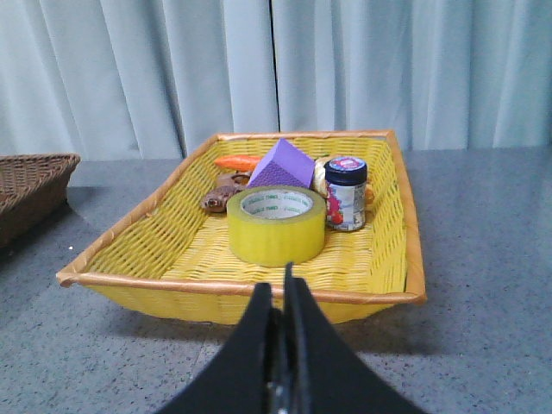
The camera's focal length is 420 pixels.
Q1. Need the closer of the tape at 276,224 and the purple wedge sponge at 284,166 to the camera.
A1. The tape.

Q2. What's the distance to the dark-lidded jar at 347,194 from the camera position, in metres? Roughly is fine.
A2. 0.48 metres.

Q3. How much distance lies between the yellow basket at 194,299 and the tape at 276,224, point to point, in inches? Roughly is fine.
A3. 5 inches.

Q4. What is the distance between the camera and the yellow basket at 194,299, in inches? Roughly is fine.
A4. 13 inches.

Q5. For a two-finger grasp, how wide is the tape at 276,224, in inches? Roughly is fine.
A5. 4 inches.

